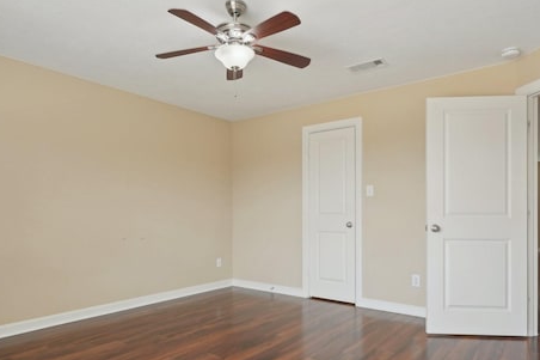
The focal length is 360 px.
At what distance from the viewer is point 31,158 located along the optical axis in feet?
10.7

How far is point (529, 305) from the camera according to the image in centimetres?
297

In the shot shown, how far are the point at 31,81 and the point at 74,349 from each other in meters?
2.35

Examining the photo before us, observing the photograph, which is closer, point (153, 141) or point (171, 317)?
point (171, 317)

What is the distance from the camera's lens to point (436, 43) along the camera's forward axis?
2921 millimetres

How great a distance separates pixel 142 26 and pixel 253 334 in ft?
8.45

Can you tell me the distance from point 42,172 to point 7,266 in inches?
33.9

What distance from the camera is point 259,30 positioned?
2187 millimetres

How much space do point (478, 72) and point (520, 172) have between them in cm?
103

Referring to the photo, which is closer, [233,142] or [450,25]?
[450,25]

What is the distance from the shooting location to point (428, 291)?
10.3 feet

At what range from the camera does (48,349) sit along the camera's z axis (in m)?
2.73

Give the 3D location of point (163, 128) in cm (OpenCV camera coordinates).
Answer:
(-129, -61, 442)

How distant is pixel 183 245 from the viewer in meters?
4.54

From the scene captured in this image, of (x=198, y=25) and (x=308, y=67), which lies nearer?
(x=198, y=25)

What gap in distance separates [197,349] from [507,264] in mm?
2670

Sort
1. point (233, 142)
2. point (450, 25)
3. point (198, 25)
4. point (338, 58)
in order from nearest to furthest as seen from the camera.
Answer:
1. point (198, 25)
2. point (450, 25)
3. point (338, 58)
4. point (233, 142)

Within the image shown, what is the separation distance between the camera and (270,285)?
475cm

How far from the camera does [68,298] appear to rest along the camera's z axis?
343 centimetres

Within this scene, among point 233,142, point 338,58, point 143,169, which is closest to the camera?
point 338,58

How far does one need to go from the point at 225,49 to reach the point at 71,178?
219cm

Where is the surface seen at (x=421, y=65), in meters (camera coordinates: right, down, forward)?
(1.37, -1.03, 3.33)

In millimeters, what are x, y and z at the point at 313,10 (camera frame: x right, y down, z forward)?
(289, -1110, 2467)
